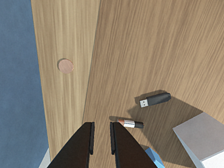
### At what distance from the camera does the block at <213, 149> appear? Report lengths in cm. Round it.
About 17 centimetres

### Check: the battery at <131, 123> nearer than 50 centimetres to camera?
Yes

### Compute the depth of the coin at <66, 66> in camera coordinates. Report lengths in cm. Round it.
About 17 centimetres

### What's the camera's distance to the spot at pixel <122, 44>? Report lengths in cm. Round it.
About 16 centimetres

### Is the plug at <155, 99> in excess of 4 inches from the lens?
Yes

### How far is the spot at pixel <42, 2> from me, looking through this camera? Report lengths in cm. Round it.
About 14 centimetres

